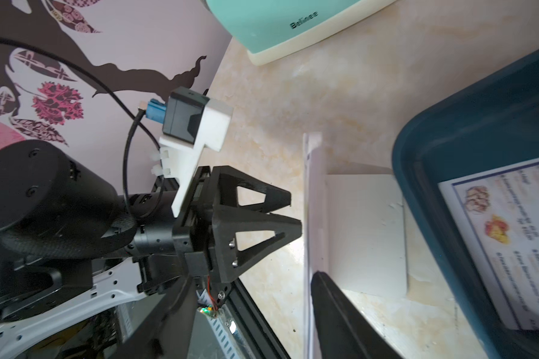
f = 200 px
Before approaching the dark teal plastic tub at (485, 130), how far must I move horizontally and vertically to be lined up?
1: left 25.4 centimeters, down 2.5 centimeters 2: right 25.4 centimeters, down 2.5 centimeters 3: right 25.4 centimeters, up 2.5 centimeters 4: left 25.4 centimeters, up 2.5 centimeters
3
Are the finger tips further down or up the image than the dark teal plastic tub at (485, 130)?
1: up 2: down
2
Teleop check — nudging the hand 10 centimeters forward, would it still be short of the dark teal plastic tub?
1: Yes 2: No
1
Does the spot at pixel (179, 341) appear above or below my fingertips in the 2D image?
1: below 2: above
1
